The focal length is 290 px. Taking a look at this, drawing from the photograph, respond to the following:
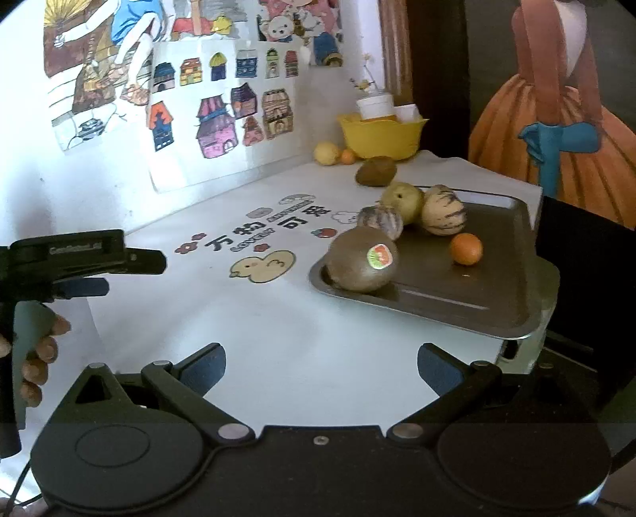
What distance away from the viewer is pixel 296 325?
0.237 m

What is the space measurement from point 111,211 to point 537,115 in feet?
3.318

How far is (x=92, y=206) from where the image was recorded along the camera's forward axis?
0.349 metres

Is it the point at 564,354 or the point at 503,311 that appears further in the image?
the point at 564,354

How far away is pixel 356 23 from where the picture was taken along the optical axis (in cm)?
57.8

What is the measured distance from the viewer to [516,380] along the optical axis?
2.95 inches

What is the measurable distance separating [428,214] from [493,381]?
0.273 metres

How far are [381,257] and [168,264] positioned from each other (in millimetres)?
255

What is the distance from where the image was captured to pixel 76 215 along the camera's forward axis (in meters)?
0.332

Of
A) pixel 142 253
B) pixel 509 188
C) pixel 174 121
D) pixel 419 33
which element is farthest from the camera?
pixel 419 33

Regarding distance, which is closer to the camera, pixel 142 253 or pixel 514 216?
pixel 142 253

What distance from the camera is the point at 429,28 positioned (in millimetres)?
594

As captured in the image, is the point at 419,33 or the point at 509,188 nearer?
the point at 509,188

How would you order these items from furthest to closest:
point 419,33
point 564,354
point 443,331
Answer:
point 564,354
point 419,33
point 443,331

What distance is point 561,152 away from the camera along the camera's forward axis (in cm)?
57.2

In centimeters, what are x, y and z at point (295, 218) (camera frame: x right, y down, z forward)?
(-3.6, -7.7, 40.8)

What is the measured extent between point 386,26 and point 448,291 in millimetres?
708

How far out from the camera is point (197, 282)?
297 mm

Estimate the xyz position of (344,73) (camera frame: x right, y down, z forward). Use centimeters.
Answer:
(5.8, -50.1, 62.2)

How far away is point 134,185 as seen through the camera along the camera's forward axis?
15.45 inches

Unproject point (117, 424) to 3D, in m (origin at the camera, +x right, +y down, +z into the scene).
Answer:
(-0.046, 0.034, 0.049)

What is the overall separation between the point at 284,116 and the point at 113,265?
512mm

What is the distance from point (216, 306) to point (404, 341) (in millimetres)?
167
